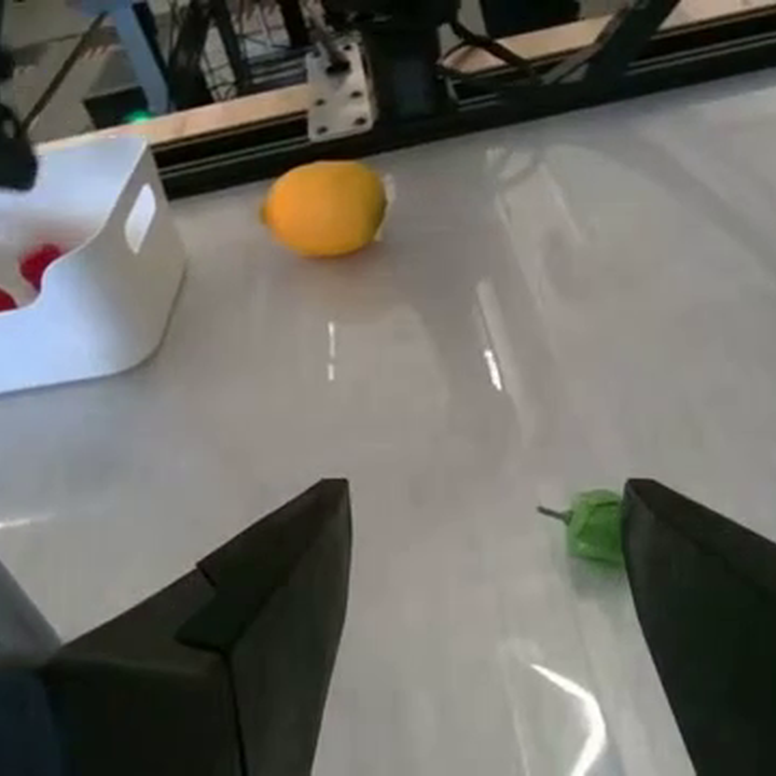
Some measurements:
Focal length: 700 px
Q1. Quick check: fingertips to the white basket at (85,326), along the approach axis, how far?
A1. 255 mm.

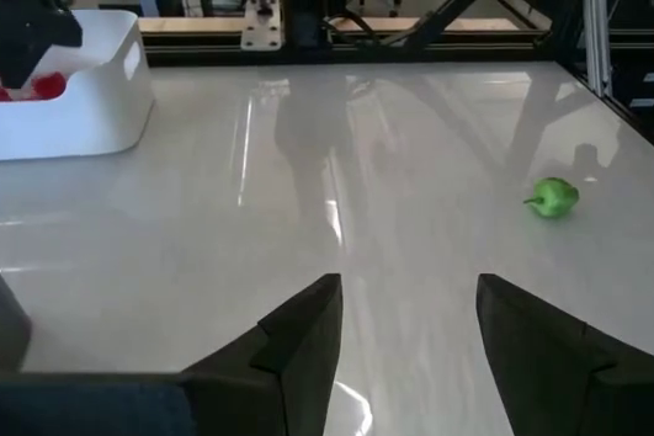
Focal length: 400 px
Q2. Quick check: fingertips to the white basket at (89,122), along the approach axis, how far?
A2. 237 mm.

